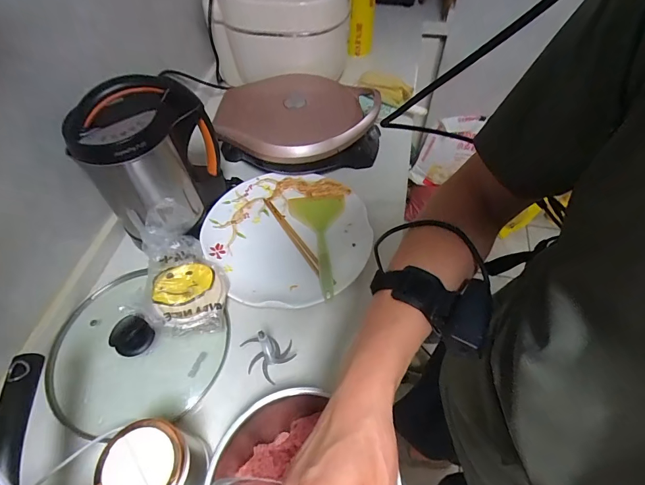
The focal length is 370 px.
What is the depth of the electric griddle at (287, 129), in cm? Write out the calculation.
Opposite edges: (213, 123), (376, 123)
Actual size ≈ 38.3 cm
Apparent size = 376 - 213 = 163 px
Depth = focal length * actual size / apparent size = 370 * 38.3 / 163 = 86.9 cm
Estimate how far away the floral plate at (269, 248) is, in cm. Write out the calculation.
Opposite edges: (199, 240), (373, 240)
Actual size ≈ 34.1 cm
Apparent size = 373 - 199 = 174 px
Depth = focal length * actual size / apparent size = 370 * 34.1 / 174 = 72.5 cm
